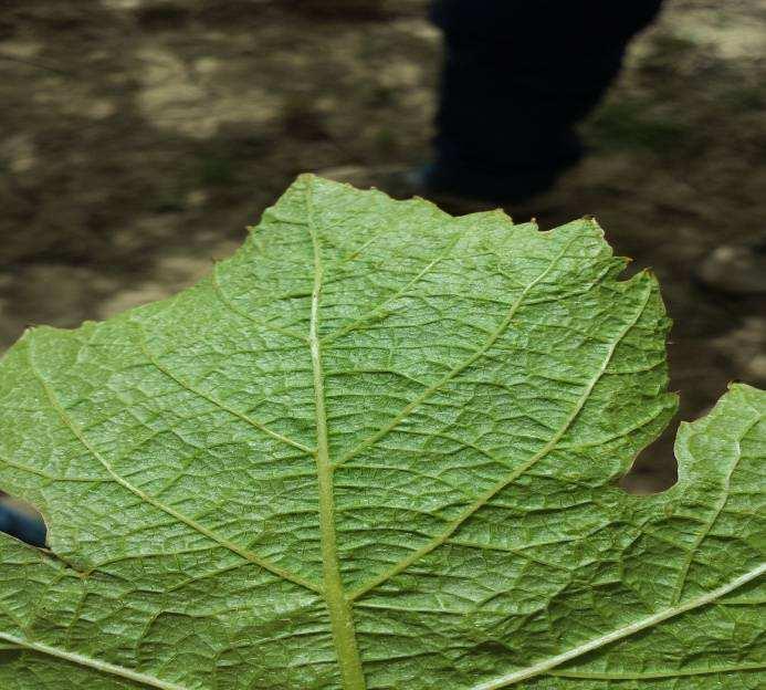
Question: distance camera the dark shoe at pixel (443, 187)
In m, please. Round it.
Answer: That's 1.66 m.

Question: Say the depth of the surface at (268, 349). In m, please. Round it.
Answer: Roughly 0.85 m.

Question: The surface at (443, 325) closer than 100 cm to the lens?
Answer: yes

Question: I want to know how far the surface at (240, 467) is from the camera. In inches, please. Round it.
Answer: Looks like 33 in.

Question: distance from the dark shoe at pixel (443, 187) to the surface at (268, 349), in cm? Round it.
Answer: 84 cm or so.

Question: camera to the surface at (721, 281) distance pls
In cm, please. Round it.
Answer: It's about 153 cm away.

